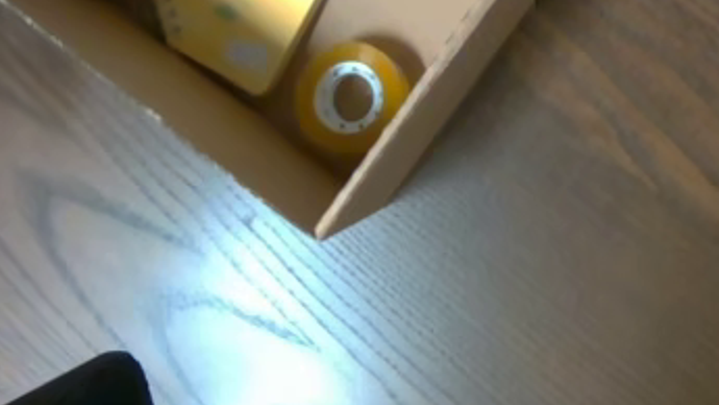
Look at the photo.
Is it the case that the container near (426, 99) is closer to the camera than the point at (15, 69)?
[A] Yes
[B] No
[A] Yes
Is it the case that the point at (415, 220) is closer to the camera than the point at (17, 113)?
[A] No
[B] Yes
[B] Yes
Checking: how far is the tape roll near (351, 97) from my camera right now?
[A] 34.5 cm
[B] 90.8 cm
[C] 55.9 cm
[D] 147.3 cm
[A] 34.5 cm
